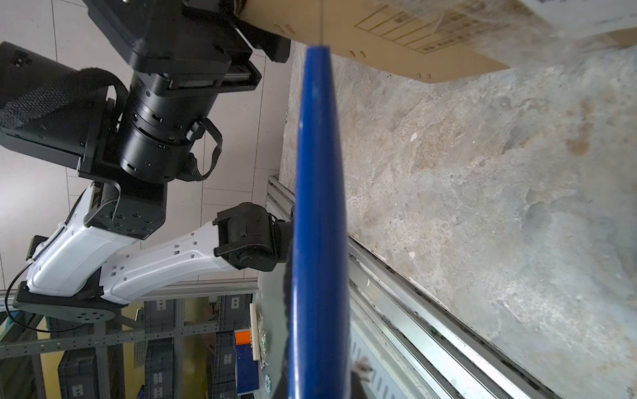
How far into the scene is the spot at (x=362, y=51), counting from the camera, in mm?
Maybe 209 millimeters.
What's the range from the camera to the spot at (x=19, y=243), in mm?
Its depth is about 577 millimeters.
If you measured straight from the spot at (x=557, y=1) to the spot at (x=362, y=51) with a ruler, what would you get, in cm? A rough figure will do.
That's roughly 11 centimeters.
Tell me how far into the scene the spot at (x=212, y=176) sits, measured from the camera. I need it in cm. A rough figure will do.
70 centimeters, roughly.
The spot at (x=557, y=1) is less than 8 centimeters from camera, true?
No
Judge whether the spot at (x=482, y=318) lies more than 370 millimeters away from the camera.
No
